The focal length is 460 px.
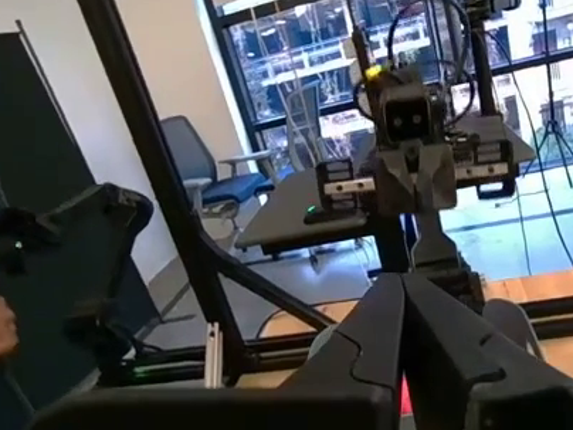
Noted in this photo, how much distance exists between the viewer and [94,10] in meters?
0.632

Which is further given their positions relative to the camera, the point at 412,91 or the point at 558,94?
the point at 558,94

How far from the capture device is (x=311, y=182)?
1574 millimetres

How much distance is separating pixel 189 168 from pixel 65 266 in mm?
1186

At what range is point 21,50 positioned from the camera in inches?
99.59

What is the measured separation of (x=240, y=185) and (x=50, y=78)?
1.340 m

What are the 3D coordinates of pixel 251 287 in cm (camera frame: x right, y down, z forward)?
(-5.1, 11.4, 74.4)

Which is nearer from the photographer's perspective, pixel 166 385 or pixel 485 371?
pixel 485 371

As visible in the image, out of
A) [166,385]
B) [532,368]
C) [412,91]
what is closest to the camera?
[532,368]

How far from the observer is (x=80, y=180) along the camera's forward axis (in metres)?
2.722

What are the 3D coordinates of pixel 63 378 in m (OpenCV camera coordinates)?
(-1.104, 0.821, 2.513)

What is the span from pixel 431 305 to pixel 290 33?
3.775m

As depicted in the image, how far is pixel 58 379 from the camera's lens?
248.7 cm

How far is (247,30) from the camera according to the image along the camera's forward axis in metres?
3.665

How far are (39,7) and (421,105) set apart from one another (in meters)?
3.230

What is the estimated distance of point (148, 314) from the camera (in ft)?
10.029

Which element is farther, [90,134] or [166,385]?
[90,134]

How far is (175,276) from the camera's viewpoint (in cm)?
367.6

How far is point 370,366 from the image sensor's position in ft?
0.203

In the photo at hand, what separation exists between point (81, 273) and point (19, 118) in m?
0.845

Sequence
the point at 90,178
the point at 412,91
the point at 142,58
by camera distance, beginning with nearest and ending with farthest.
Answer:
1. the point at 412,91
2. the point at 90,178
3. the point at 142,58

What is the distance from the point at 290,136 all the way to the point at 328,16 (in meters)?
0.983

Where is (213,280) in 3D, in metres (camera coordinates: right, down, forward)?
(-0.110, 0.103, 0.751)
